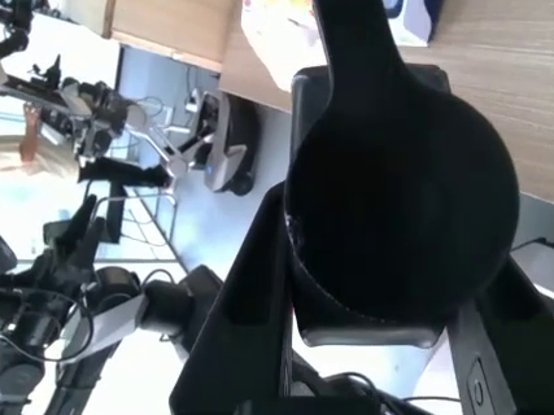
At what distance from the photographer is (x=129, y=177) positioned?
3.439m

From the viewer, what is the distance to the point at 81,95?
6.755ft

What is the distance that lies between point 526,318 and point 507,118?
0.390 metres

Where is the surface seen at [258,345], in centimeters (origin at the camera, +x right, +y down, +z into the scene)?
(-0.3, 2.5, 7.8)

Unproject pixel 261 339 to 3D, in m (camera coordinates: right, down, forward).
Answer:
(-0.003, 0.025, 0.079)

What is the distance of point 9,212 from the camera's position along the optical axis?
3555 mm

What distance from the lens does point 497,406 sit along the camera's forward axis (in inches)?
2.68

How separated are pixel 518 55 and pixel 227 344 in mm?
443

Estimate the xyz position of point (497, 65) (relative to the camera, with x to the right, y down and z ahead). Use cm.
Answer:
(22.9, -14.8, 41.7)

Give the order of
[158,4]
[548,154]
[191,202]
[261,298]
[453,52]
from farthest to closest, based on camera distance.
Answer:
[191,202], [158,4], [453,52], [548,154], [261,298]

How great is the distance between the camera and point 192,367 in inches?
2.94

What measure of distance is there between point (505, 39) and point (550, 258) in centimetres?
66.5

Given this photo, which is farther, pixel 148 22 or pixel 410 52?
pixel 148 22

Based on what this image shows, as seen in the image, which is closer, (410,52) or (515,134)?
(515,134)

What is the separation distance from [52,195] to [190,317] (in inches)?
137.97

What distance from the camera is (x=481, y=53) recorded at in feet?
1.428

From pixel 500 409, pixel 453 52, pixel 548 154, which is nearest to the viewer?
pixel 500 409

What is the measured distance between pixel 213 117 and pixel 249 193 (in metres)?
0.483

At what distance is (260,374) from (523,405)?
1.69 inches

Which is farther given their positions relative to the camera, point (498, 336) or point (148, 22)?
point (148, 22)

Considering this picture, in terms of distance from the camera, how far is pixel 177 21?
3.287ft

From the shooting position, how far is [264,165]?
2.286 metres

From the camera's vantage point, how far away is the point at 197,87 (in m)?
3.090
